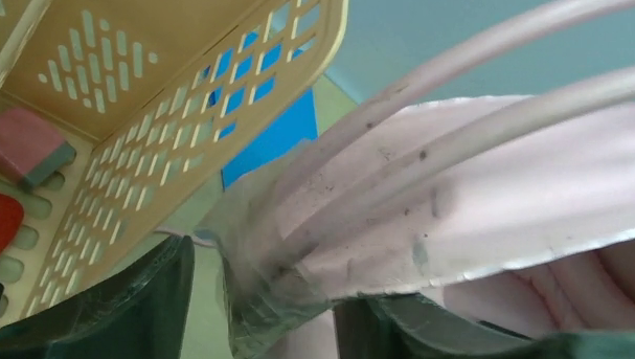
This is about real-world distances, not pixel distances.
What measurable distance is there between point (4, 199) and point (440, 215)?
284 mm

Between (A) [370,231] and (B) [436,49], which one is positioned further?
(B) [436,49]

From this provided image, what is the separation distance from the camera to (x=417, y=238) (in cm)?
8.8

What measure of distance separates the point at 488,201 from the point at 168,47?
0.22 meters

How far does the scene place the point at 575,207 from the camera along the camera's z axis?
0.09 metres

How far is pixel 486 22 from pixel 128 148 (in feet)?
1.61

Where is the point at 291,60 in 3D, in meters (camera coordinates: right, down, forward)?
(-0.010, -0.046, 0.171)

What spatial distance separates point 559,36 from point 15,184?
630 millimetres

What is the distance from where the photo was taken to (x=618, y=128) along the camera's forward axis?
96mm

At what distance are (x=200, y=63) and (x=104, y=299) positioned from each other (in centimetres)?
18.9

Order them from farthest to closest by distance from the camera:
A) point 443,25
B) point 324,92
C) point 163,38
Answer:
point 324,92, point 443,25, point 163,38

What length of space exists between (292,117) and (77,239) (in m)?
0.33

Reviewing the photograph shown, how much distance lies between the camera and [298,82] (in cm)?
15.8

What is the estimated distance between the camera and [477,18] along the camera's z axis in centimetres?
58.5

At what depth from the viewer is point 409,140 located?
0.10 m

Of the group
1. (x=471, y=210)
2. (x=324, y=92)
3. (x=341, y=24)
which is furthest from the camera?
(x=324, y=92)

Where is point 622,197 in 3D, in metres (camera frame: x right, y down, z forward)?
(0.057, 0.003, 0.088)

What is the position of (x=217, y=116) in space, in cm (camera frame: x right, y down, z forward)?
(-4.5, -2.8, 19.7)

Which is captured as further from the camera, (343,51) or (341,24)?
(343,51)

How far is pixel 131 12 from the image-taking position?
236mm

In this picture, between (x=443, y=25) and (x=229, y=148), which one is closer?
(x=229, y=148)

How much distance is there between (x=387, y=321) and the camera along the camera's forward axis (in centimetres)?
7.9

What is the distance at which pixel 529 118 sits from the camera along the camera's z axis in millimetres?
90
